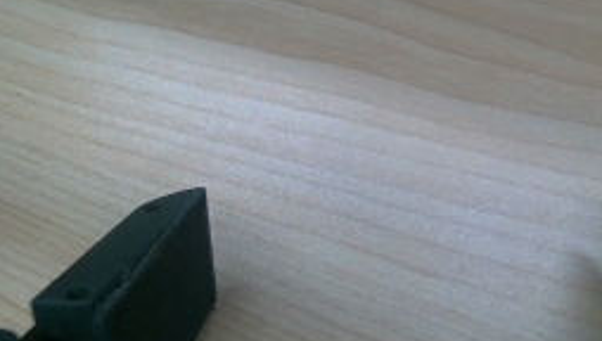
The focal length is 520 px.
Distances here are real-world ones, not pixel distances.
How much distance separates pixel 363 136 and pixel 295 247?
0.077 ft

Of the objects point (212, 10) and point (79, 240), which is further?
point (212, 10)

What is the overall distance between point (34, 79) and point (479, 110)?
0.09 m

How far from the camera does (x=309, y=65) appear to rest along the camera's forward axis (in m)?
0.10

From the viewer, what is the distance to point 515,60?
3.71 inches

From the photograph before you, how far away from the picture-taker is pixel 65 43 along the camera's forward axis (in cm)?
11.2

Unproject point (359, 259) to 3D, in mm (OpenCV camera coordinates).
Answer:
(9, 14, 79)

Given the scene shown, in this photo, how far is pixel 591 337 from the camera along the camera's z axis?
68 millimetres

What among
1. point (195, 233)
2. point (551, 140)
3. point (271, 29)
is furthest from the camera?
point (271, 29)

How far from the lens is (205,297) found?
67 mm

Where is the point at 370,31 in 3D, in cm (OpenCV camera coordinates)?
(1.4, -2.8, 10.3)

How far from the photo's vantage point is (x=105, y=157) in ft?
0.31

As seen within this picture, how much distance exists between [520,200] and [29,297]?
0.258 feet

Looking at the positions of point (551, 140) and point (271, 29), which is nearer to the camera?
point (551, 140)

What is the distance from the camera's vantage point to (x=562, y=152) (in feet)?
0.27

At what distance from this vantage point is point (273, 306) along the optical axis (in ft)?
0.26

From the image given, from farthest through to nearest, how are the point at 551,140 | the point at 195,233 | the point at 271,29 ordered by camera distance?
1. the point at 271,29
2. the point at 551,140
3. the point at 195,233

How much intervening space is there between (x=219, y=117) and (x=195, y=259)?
0.04 metres

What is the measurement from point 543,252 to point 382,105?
3.8cm

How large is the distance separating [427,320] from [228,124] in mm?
49

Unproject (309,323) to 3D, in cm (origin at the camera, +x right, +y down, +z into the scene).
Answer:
(0.1, 2.2, 7.6)

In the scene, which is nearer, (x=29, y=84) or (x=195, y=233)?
(x=195, y=233)

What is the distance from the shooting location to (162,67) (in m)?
0.10
